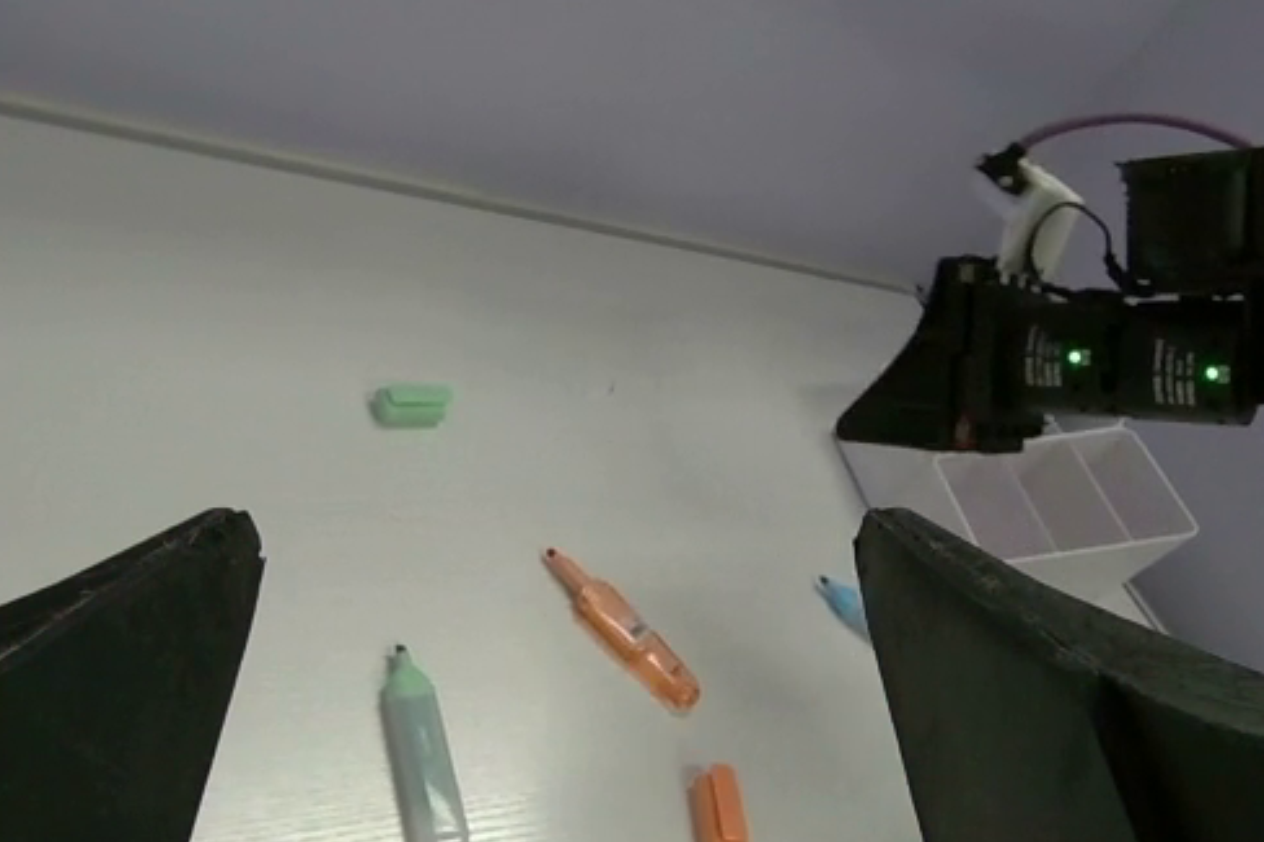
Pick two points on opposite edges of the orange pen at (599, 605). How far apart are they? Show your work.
True size ≈ 11.6 cm
Edges: (548, 550), (691, 704)
Apparent size = √((691 - 548)² + (704 - 550)²) = 210 px
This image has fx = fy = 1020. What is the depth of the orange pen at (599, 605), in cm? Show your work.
Depth = focal length · true size / apparent size = 1020 · 11.6 / 210 = 56.3 cm
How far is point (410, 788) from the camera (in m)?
0.443
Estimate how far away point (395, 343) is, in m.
0.652
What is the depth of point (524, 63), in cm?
77.1
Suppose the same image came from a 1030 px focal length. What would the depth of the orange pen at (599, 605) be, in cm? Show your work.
Depth = focal length · true size / apparent size = 1030 · 11.6 / 210 = 56.9 cm
